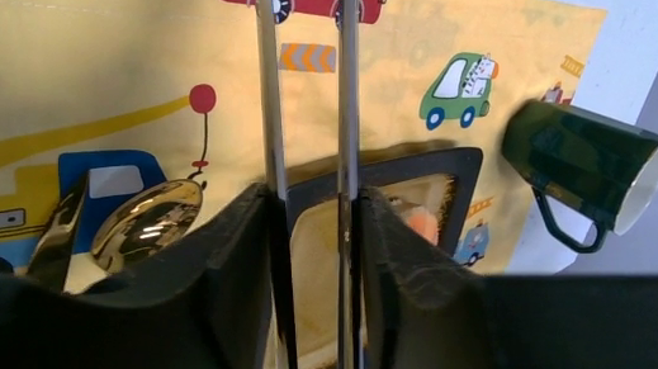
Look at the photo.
Input: To put the dark green mug at the image centre by sliding the object itself, should it move right or left?
Output: left
Input: If one sentence says the dark green mug is not left of centre and another says the dark green mug is not right of centre, which sentence is wrong, the first or the second?
Output: the second
